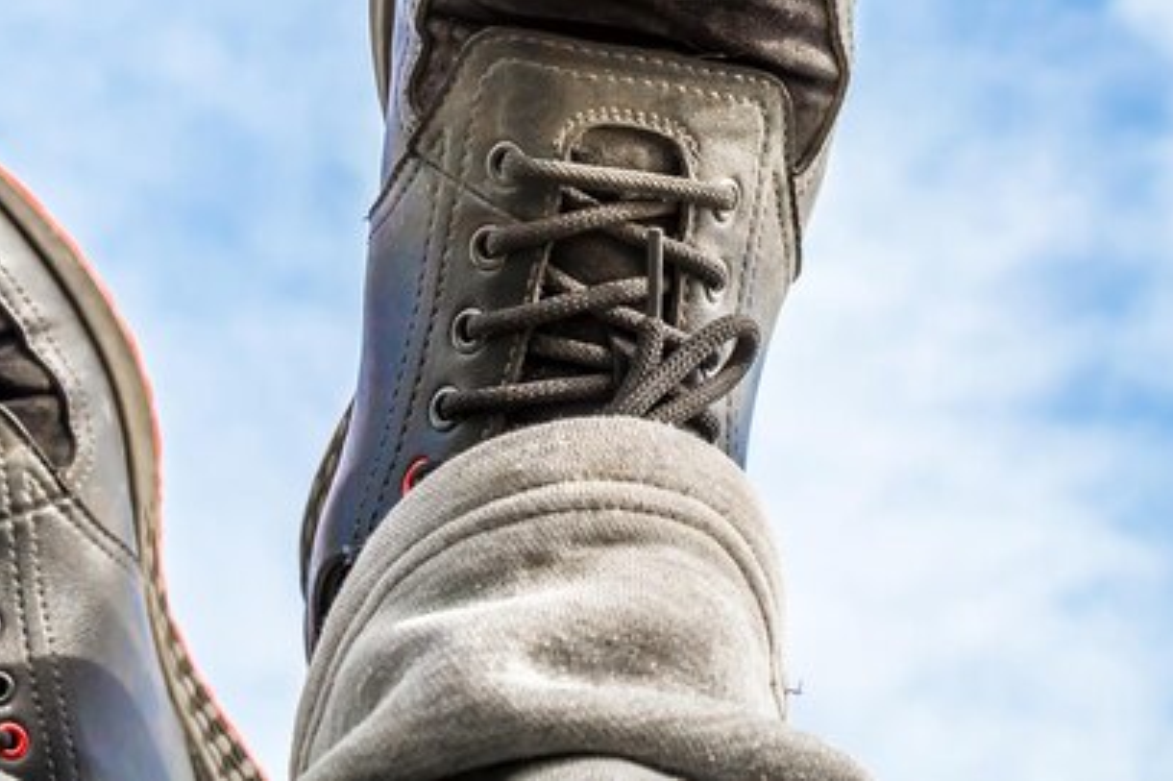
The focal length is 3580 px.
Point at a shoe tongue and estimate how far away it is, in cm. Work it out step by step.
Pixel: (603, 246)
Edges: (563, 370), (638, 128)
Span in pixels = √((638 − 563)² + (370 − 128)²) = 253 px
Physical span ≈ 5.5 cm
Distance from the camera = focal length × physical span / span in pixels = 3580 × 5.5 / 253 = 77.8 cm
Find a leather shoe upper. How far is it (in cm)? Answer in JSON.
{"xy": [598, 64], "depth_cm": 78.0}
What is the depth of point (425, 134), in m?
0.80
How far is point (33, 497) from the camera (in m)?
0.88
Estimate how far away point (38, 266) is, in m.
0.91
